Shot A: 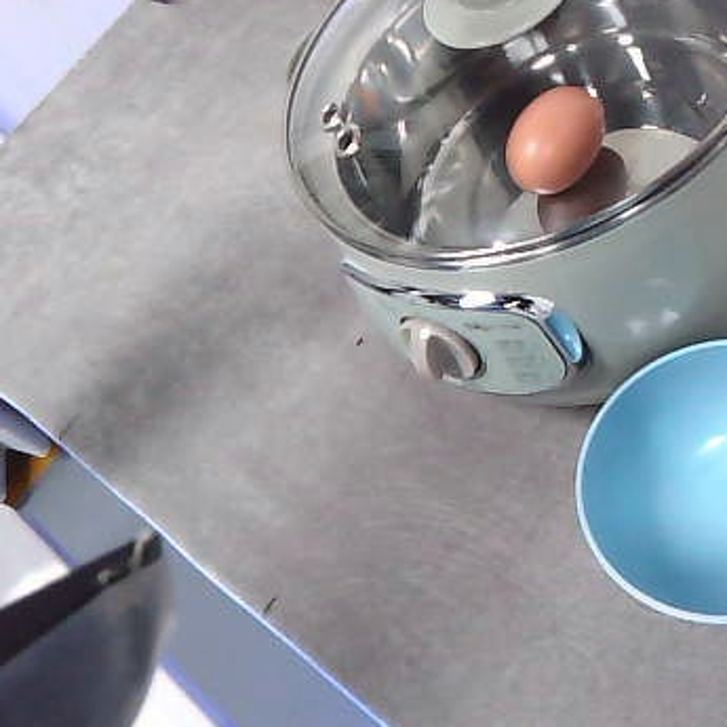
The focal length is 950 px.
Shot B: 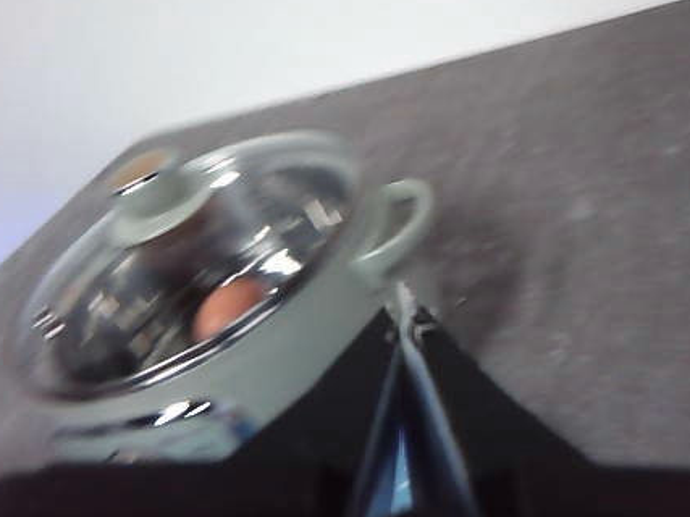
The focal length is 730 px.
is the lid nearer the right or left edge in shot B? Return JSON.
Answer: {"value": "left"}
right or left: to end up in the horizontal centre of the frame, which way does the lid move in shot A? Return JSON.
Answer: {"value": "left"}
